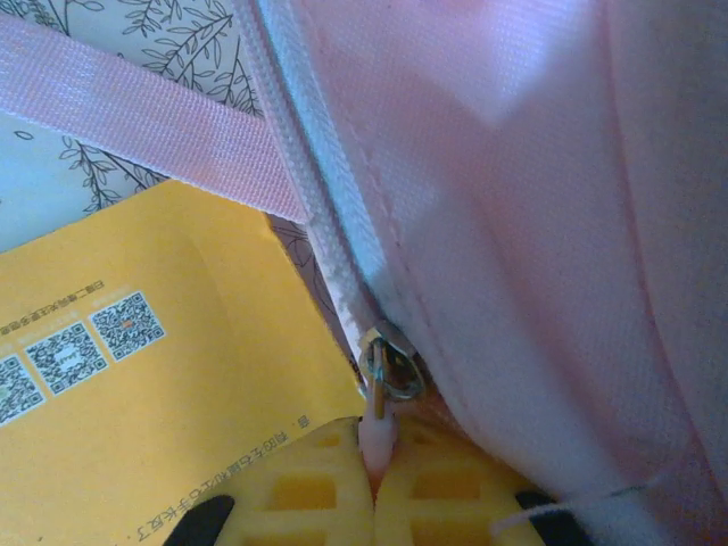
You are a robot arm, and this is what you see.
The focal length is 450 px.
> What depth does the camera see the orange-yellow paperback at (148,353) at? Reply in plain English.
Seen from the camera, the orange-yellow paperback at (148,353) lies at a depth of 11.5 centimetres.
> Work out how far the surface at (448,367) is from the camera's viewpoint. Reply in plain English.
The surface at (448,367) appears at a camera distance of 7.8 centimetres.
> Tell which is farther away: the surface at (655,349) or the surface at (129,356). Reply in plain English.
Comparing the surface at (655,349) with the surface at (129,356), the object at greater depth is the surface at (129,356).
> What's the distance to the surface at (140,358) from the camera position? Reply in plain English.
In camera coordinates, the surface at (140,358) has a depth of 11.4 centimetres.
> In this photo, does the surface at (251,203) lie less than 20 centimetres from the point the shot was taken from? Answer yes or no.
Yes.
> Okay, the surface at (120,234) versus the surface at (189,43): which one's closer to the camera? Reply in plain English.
Of the two, the surface at (120,234) and the surface at (189,43), the one nearest the camera is the surface at (120,234).
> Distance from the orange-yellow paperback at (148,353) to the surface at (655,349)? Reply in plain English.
The distance from the surface at (655,349) to the orange-yellow paperback at (148,353) is 11.5 centimetres.
